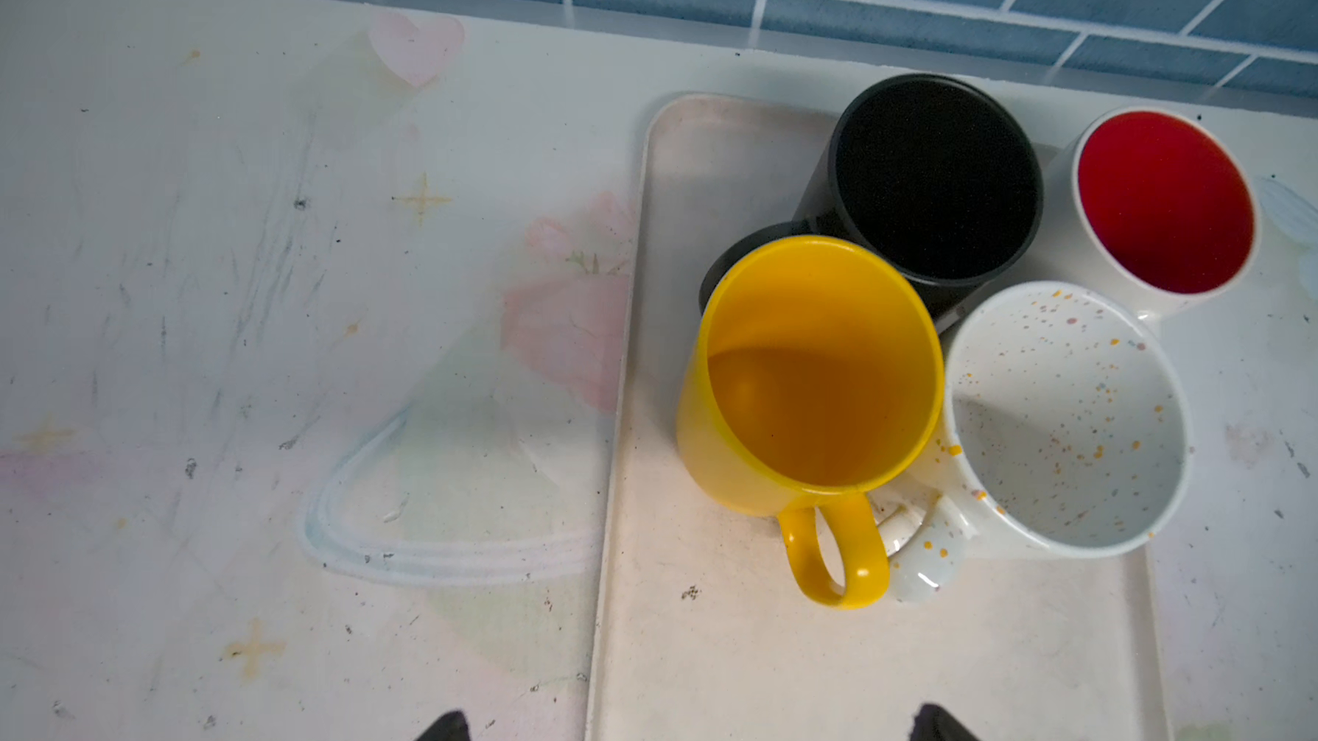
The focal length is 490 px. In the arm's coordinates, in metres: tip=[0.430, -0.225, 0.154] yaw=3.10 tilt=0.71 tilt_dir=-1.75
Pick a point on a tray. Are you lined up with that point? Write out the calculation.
Tray: at (842, 688)
Going straight down, the gripper lands at: (646, 635)
Gap right in the picture ~ 0.092 m
Gap up in the picture ~ -0.023 m
Picture right, in the arm's axes = (cos(yaw), sin(yaw)) = (cos(3.10), sin(3.10)) = (-0.999, 0.042)
Picture up, in the arm's axes = (-sin(yaw), cos(yaw)) = (-0.042, -0.999)
Move = gap right * picture right + gap up * picture up = 0.092 * (-0.999, 0.042) + (-0.023) * (-0.042, -0.999) = (-0.091, 0.027) m
Target = tip + move = (0.430, -0.225) + (-0.091, 0.027) = (0.339, -0.198) m
Length of the move = sqrt((-0.091)**2 + 0.027**2) = 0.095 m
Lined up (within 0.02 m)? 0.095 >= 0.02, so no
